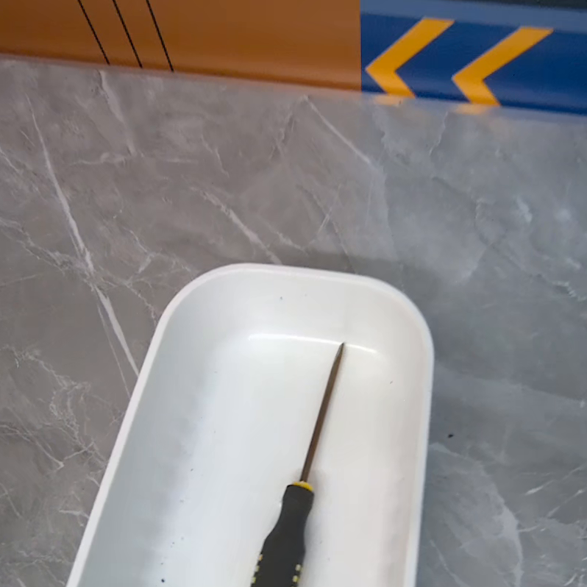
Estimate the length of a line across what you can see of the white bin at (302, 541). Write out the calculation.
Actual span: about 16.9 cm
Opposite edges: (92, 511), (417, 558)
Span in pixels = sqrt((417 - 92)^2 + (558 - 511)^2) = 328 px
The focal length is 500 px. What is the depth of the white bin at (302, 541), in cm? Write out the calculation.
Depth = focal length * actual span / span in pixels = 500 * 16.9 / 328 = 25.8 cm
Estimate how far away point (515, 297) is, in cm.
37.2
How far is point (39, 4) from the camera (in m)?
0.49
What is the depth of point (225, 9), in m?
0.46
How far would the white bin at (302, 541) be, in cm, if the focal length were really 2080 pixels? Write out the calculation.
Depth = focal length * actual span / span in pixels = 2080 * 16.9 / 328 = 107.2 cm
